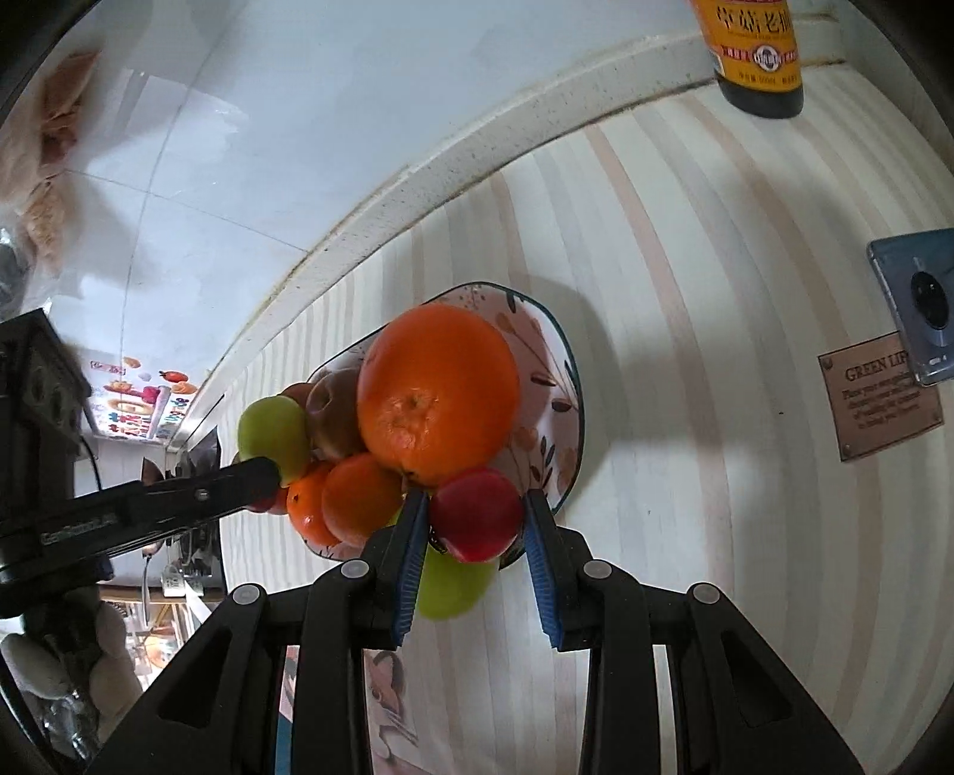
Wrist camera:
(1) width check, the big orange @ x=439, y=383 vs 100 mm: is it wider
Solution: No
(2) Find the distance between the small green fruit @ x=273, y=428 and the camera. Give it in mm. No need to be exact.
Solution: 208 mm
